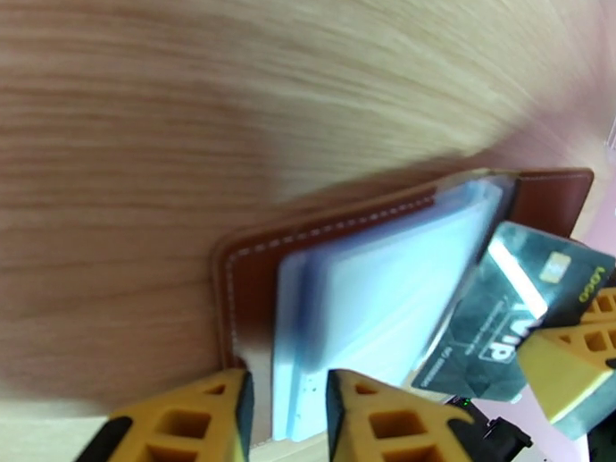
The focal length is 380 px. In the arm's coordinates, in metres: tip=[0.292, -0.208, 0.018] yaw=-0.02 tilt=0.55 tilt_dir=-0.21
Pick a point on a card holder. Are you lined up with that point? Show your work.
Card holder: at (548, 198)
Going straight down, the gripper lands at: (286, 374)
Error right in the image ≈ 0.116 m
Error up in the image ≈ 0.025 m
Image right, in the arm's axes = (cos(yaw), sin(yaw)) = (cos(-0.02), sin(-0.02)) = (1.000, -0.020)
Image up, in the arm's axes = (-sin(yaw), cos(yaw)) = (0.020, 1.000)
Move = error right * image right + error up * image up = 0.116 * (1.000, -0.020) + 0.025 * (0.020, 1.000) = (0.117, 0.023) m
Target = tip + move = (0.292, -0.208) + (0.117, 0.023) = (0.409, -0.185) m
Length of the move = sqrt(0.117^2 + 0.023^2) = 0.119 m
Lined up (within 0.02 m)? 0.119 >= 0.02, so no
